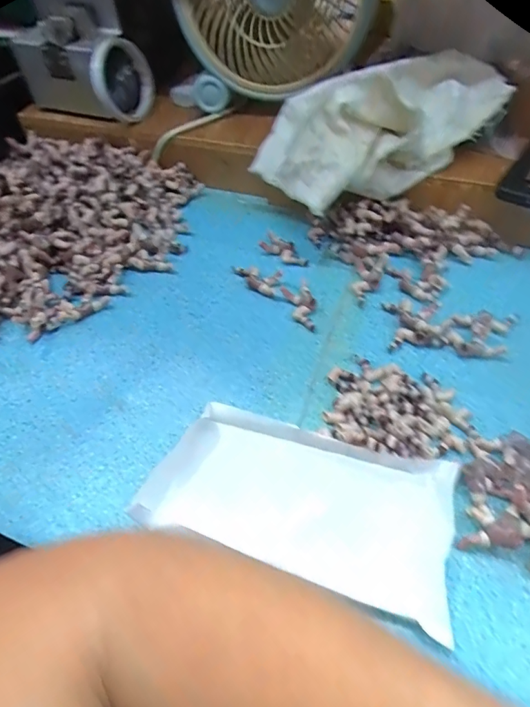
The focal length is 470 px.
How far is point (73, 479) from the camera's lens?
346mm

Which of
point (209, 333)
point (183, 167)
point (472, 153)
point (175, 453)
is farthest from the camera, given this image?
point (183, 167)

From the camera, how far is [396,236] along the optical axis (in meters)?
0.462

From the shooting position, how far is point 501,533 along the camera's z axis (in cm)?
28.8

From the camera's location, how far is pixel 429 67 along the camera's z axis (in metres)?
0.454

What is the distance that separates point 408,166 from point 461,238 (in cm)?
8.8

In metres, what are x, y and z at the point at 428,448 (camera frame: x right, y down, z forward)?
(0.116, 0.067, 0.332)

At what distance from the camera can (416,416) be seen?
1.138ft

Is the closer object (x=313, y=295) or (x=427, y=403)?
(x=427, y=403)

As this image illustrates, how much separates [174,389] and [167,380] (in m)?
0.012

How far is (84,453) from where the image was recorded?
1.180 feet

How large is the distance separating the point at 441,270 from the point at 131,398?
1.012 feet

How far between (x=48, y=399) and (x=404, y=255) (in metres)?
0.362

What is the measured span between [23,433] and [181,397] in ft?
0.424

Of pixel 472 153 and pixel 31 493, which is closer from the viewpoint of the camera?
pixel 31 493

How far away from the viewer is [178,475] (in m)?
0.334

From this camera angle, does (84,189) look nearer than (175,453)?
No

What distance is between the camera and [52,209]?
461 mm

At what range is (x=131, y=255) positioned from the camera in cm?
47.4

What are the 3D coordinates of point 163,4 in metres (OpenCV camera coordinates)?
(-0.108, -0.372, 0.497)

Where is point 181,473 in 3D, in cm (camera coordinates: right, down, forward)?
(-6.0, 8.6, 33.5)

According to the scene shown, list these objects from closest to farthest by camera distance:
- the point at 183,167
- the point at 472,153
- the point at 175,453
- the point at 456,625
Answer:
1. the point at 456,625
2. the point at 175,453
3. the point at 472,153
4. the point at 183,167

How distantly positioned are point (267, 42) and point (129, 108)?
0.614 feet
